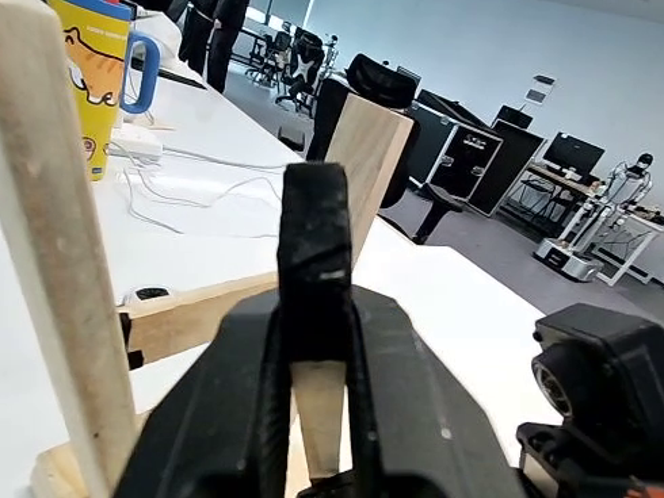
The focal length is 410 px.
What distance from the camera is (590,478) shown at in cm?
12.3

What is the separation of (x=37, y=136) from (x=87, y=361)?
6.8 centimetres

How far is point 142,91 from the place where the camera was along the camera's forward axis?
570 millimetres

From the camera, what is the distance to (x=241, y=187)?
72.0 centimetres

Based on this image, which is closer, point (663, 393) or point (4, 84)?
point (4, 84)

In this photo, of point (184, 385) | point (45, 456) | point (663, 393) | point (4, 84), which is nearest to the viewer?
point (184, 385)

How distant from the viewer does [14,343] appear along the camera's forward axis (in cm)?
27.7

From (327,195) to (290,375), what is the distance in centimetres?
3.7

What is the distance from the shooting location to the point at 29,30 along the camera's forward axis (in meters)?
0.08

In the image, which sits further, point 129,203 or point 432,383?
point 129,203

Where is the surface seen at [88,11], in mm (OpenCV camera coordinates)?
(-261, -255, 444)

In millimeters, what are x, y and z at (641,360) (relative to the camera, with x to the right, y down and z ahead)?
(91, 33, 124)

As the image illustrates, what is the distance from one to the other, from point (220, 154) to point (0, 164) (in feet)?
2.56

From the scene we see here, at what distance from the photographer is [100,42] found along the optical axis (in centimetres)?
46.1

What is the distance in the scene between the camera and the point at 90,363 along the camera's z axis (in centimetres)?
12.2

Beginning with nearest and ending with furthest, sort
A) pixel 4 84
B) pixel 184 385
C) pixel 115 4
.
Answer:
pixel 184 385, pixel 4 84, pixel 115 4

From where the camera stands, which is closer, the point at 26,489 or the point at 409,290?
the point at 26,489

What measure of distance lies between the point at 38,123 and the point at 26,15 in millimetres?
21

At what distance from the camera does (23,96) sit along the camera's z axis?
8.6 cm

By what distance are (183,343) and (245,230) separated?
0.41 m

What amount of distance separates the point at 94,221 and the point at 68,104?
29 mm

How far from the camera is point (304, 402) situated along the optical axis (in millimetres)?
89

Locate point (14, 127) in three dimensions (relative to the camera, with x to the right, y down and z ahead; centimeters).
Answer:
(-6.8, -2.6, 8.7)
